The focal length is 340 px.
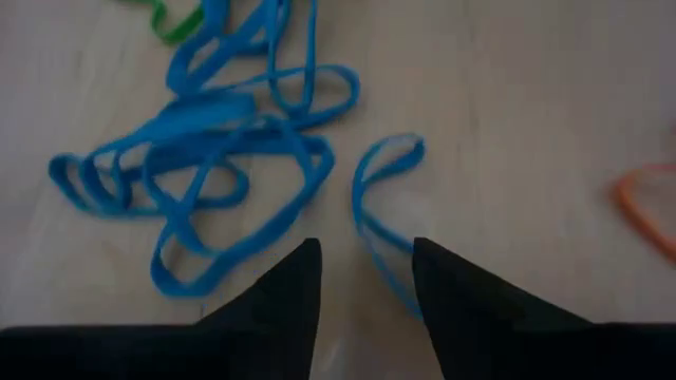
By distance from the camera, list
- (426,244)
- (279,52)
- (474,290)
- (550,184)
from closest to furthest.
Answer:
(474,290) → (426,244) → (550,184) → (279,52)

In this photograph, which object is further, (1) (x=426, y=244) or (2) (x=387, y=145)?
(2) (x=387, y=145)

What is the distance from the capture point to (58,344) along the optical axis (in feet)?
0.115

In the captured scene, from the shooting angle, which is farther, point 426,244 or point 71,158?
point 71,158

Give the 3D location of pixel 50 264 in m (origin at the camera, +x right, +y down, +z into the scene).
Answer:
(-0.109, 0.027, 0.127)

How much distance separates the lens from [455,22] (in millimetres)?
141

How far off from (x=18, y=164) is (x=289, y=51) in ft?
0.396

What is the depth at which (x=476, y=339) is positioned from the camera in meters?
0.068

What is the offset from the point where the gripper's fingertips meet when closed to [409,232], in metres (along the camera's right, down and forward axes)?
(0.014, -0.005, 0.011)

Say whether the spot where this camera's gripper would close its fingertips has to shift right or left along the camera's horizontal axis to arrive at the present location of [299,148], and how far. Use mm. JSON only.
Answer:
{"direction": "left", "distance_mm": 25}

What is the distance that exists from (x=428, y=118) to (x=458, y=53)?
32 millimetres

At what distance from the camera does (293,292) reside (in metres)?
0.070

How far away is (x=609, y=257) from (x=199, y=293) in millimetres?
141

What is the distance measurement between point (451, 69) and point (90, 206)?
15.1cm

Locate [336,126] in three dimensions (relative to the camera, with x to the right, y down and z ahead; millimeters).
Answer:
(-2, -26, 133)

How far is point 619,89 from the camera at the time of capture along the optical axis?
0.129m

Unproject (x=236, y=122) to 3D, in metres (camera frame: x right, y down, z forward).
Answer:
(-0.040, -0.027, 0.132)

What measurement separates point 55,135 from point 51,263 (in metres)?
0.053

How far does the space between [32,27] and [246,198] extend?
0.445 ft

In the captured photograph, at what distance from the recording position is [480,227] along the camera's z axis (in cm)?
11.9

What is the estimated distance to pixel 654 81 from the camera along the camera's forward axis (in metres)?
0.128

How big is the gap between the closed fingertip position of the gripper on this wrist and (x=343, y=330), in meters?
0.029

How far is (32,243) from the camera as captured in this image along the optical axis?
0.129 m

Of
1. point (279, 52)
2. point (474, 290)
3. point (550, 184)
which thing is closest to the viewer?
point (474, 290)

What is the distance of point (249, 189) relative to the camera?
0.129m

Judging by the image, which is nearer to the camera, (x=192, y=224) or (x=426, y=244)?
(x=426, y=244)

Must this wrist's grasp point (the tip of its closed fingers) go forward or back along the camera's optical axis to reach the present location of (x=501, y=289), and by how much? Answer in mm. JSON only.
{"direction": "back", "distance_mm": 39}
